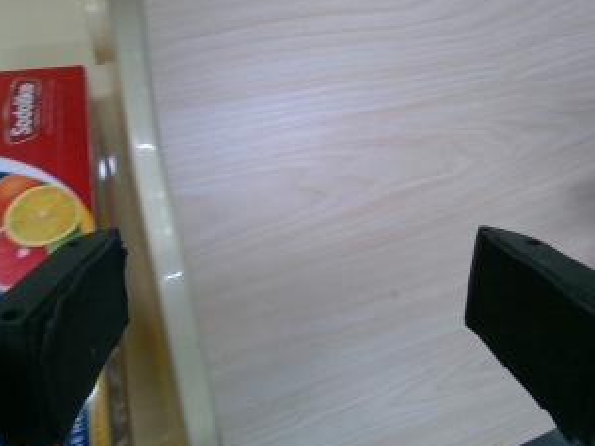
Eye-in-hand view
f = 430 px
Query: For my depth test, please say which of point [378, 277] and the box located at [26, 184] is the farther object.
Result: point [378, 277]
